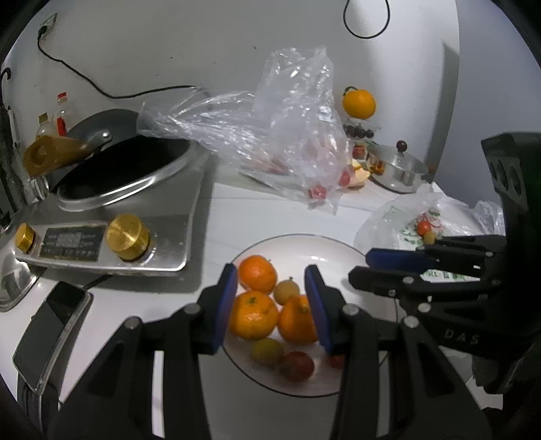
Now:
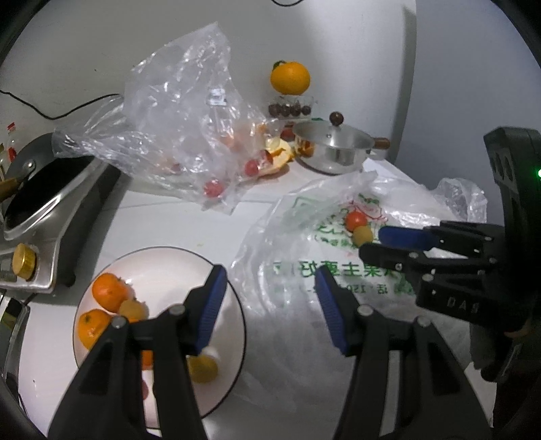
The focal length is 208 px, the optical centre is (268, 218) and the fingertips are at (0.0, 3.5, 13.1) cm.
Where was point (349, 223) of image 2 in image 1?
[420, 229]
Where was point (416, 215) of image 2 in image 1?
[461, 226]
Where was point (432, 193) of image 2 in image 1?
[472, 211]
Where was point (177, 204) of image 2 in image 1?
[282, 202]
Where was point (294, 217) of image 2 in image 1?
[390, 221]
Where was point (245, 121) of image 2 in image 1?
[340, 137]
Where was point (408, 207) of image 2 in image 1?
[457, 220]
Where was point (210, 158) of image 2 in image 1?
[319, 165]
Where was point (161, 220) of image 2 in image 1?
[271, 214]
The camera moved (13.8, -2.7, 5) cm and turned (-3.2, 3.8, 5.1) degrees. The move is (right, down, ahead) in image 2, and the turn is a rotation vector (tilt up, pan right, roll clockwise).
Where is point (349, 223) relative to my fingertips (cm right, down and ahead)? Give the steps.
Match in image 1: (420, 229)
Lens distortion: too large to triangulate
Depth by eye ≈ 25.3 cm
Right of the camera ≈ 10.4 cm
Down from the camera ≈ 0.6 cm
From the fingertips = (right, down, depth) - fingertips = (10.4, 0.6, 25.3) - (0.0, 3.5, 13.1) = (10.4, -2.9, 12.2) cm
Would closing now pinch that exact spot? no
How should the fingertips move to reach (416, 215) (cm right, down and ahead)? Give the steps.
Match in image 1: (461, 226)
Lens distortion: too large to triangulate
Depth by eye ≈ 23.0 cm
Right of the camera ≈ 20.1 cm
Down from the camera ≈ -0.5 cm
From the fingertips = (right, down, depth) - fingertips = (20.1, -0.5, 23.0) - (0.0, 3.5, 13.1) = (20.1, -4.0, 9.9) cm
Would closing now pinch that exact spot? no
